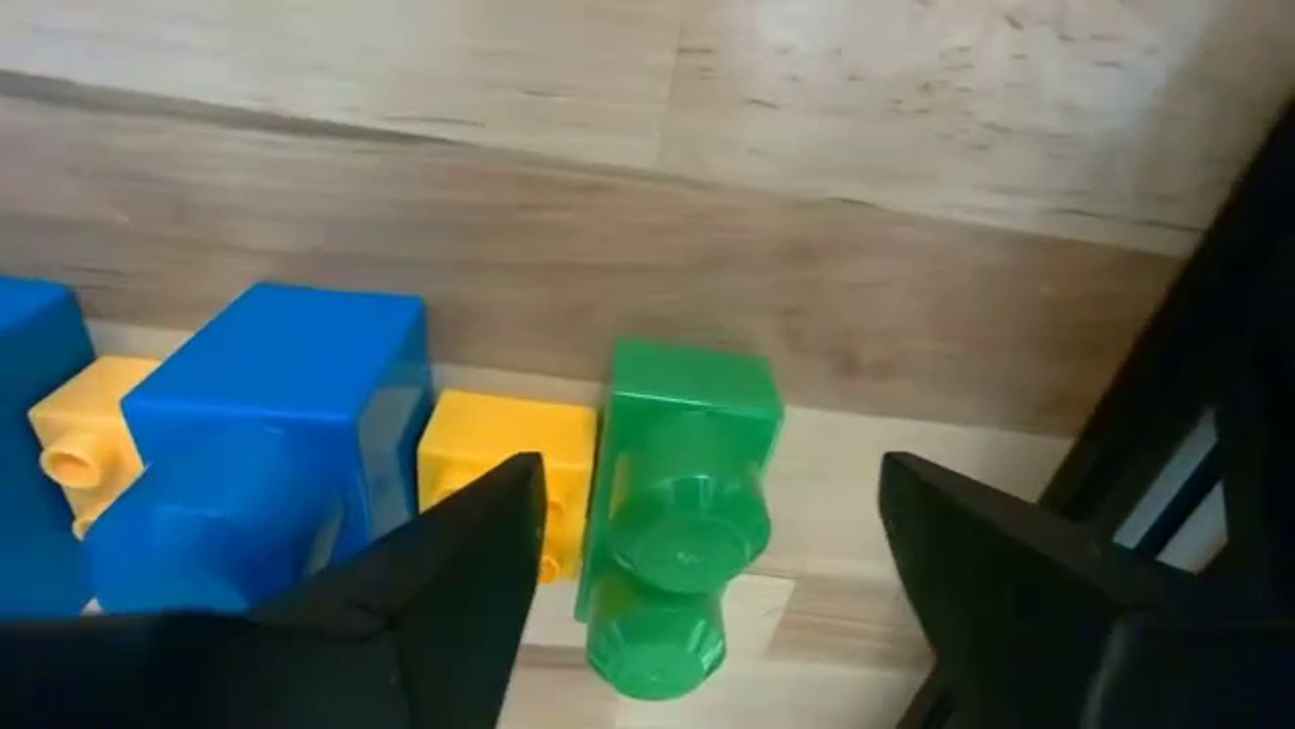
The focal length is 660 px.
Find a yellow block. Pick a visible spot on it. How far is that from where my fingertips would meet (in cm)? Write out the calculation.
Where the fingertips would meet: at (724, 477), depth ≈ 10.9 cm
Yellow block: at (92, 464), depth ≈ 11.1 cm
Ahead = object depth - fingertip depth = 11.1 - 10.9 = 0.2 cm
Right of the fingertips ≈ -10.8 cm
Down from the fingertips ≈ -0.2 cm
Total distance = √(ahead² + right² + down²) = √(0.2² + (-10.8)² + (-0.2)²) = 10.8 cm
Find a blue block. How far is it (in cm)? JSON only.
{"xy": [47, 353], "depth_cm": 11.6}
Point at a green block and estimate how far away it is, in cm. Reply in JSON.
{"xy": [676, 535], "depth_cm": 10.9}
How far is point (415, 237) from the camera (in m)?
0.12
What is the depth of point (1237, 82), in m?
0.11
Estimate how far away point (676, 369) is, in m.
0.12
